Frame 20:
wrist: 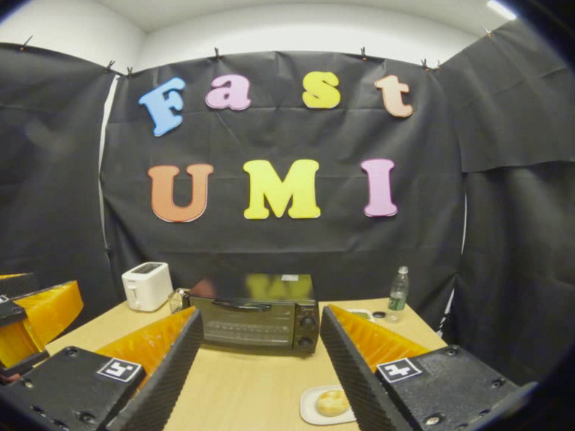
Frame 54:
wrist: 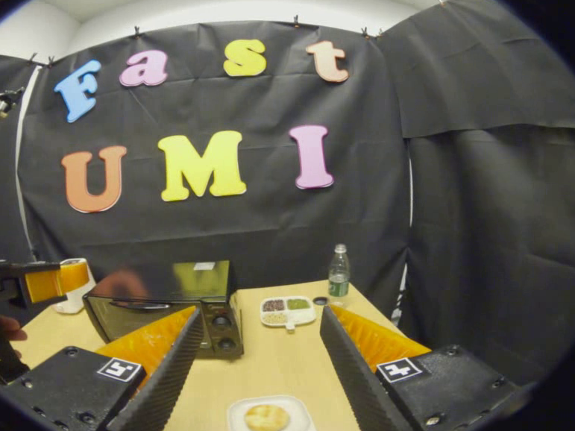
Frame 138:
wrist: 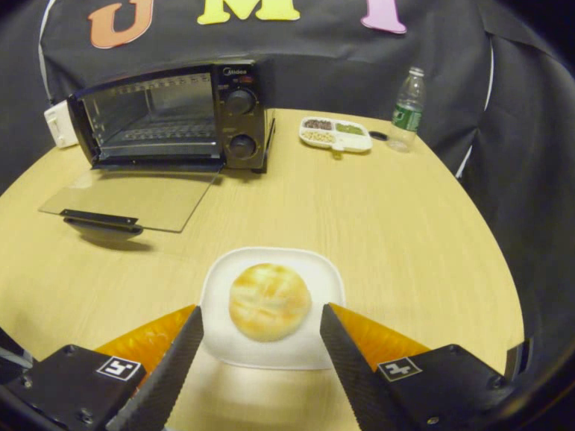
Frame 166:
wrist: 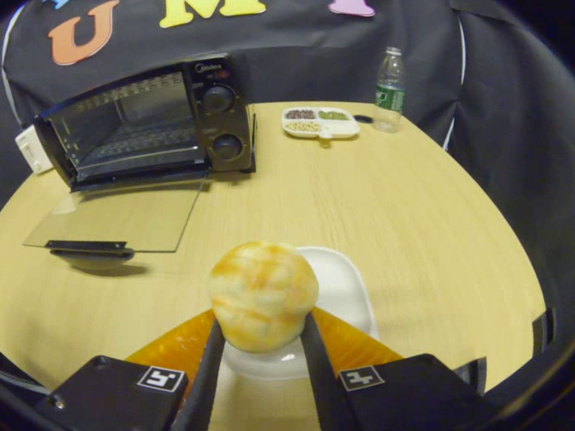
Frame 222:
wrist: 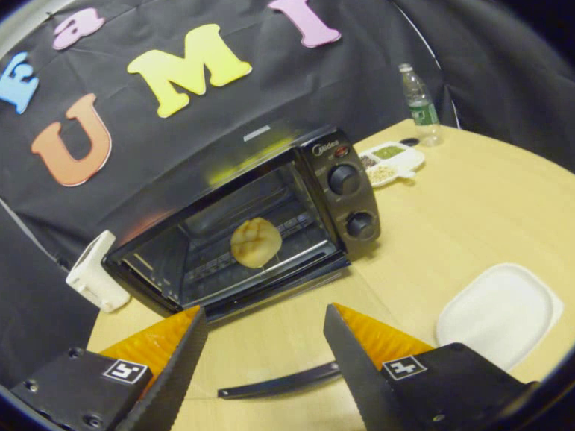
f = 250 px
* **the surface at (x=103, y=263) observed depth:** 21.6 centimetres
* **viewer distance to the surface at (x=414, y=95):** 40.4 centimetres
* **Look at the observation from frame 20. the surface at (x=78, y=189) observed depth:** 74.2 centimetres
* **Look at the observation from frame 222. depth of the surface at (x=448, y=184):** 35.0 centimetres
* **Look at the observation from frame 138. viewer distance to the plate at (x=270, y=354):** 17.2 centimetres
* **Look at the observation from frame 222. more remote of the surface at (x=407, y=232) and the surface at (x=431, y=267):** the surface at (x=407, y=232)
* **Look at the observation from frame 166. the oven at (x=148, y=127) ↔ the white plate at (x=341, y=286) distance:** 46.2 centimetres
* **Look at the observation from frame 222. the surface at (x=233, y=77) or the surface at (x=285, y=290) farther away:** the surface at (x=233, y=77)
